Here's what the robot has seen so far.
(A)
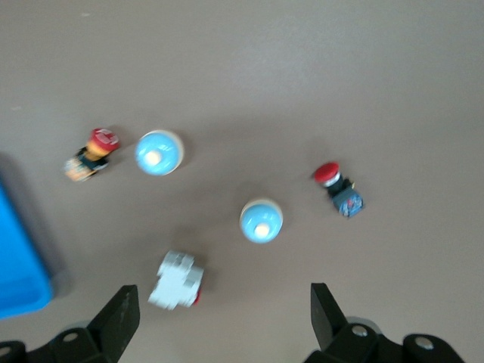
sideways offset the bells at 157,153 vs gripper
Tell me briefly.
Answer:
Roughly 101mm to the left.
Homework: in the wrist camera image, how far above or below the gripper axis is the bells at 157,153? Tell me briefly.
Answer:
Looks like 72mm up.
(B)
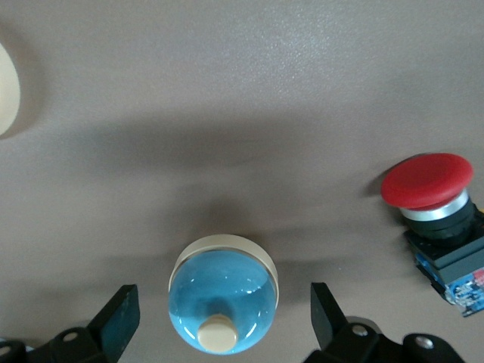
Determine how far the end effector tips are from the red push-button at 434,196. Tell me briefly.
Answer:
I estimate 114mm.
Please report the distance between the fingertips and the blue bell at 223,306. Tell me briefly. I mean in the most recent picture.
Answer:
Something like 21mm.
